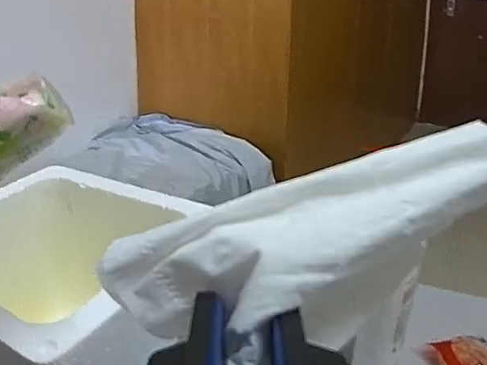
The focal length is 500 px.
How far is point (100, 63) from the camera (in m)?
1.56
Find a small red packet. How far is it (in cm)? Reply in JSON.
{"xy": [467, 364], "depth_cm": 37.3}
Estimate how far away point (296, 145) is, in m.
1.62
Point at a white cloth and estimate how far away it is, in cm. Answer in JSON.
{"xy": [326, 244], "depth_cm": 11.4}
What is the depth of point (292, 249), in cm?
11.4
